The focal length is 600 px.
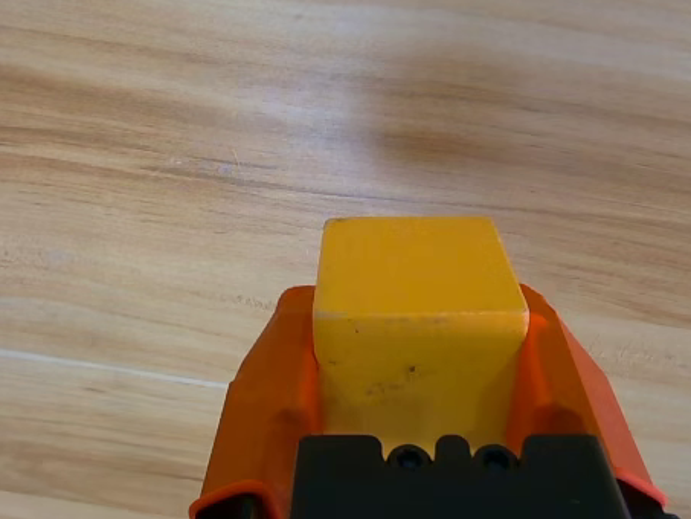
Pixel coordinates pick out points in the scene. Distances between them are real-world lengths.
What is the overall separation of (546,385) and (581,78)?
5.07 inches

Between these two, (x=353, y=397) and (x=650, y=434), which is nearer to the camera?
(x=353, y=397)

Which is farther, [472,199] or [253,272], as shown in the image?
[253,272]

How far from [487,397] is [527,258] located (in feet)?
0.369

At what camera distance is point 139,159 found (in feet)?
0.748

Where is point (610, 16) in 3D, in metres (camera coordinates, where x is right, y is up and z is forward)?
(0.085, 0.078, 0.186)

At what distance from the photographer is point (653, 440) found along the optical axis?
0.255 m

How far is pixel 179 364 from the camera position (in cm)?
26.8

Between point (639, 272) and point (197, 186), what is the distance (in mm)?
172

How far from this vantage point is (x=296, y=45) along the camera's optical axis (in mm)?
203

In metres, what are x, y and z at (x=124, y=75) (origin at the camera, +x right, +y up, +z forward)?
(-0.077, 0.064, 0.215)

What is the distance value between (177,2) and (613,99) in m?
0.149

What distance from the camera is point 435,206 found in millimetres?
221

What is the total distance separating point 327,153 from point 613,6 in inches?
4.17

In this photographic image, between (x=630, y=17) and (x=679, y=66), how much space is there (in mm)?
24

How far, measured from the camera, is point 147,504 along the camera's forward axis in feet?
1.015

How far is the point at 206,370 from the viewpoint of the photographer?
267mm

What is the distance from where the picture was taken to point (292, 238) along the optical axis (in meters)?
0.235

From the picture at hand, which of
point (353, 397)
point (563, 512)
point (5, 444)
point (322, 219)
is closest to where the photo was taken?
point (563, 512)

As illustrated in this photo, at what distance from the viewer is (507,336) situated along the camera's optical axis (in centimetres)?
11.7

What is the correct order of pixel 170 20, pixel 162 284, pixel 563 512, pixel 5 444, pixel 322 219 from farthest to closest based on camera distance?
pixel 5 444
pixel 162 284
pixel 322 219
pixel 170 20
pixel 563 512

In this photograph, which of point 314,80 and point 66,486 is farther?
point 66,486

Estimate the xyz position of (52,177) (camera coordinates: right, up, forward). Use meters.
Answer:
(-0.112, 0.031, 0.236)
